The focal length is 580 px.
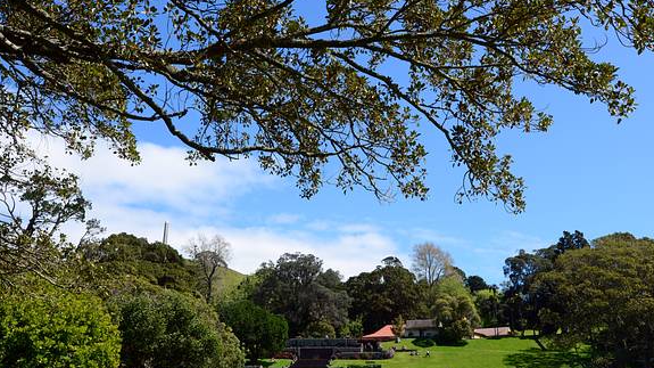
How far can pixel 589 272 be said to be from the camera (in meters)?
45.5

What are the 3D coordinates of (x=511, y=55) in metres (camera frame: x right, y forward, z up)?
(1.79, 5.59, 1.25)

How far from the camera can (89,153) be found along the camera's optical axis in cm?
828

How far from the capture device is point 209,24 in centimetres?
534

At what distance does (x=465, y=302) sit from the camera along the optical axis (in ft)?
219

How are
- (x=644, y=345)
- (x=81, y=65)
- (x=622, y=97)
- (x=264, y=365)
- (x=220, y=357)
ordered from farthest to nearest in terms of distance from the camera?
(x=264, y=365)
(x=644, y=345)
(x=220, y=357)
(x=81, y=65)
(x=622, y=97)

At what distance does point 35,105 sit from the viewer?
772 cm

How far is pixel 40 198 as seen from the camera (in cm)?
906

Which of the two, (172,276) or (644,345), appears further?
(172,276)

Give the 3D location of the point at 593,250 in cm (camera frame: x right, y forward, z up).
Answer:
(2375, 5105, -588)

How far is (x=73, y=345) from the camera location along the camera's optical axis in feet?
58.0

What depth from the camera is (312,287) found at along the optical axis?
7125cm

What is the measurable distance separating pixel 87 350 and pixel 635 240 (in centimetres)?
5385

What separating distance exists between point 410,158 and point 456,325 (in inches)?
2423

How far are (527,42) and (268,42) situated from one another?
2.46 metres

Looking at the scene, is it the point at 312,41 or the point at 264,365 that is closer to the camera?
the point at 312,41

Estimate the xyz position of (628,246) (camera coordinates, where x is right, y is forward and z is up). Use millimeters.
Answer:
(26248, 49707, -5445)

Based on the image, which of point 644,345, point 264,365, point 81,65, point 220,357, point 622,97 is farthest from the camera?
point 264,365

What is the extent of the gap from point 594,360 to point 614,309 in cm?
479

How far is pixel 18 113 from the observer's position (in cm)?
777

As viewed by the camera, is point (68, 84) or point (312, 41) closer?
point (312, 41)

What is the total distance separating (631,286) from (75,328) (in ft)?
130

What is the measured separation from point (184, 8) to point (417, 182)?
3123 mm
